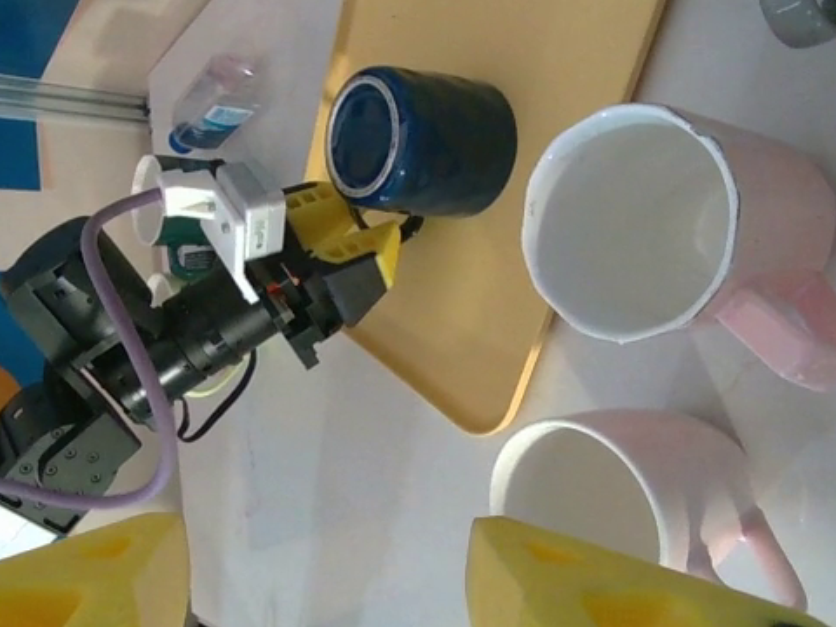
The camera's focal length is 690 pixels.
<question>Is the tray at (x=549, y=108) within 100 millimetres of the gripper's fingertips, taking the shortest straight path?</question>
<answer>no</answer>
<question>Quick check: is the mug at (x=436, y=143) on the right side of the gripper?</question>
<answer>yes</answer>
